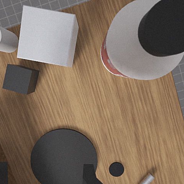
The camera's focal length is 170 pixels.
Distance of point (89,51) from the lens? -> 222 millimetres
Guess how far point (182,69) is from the lens. -> 1084 millimetres
Camera-to-cube located at (20,79) range? -> 196 millimetres
I need the actual distance from point (102,29) to the coaster located at (62,156), not the on-screen one. -> 179 millimetres
So how far away from us is the coaster located at (62,156) in this picture? -> 235 millimetres
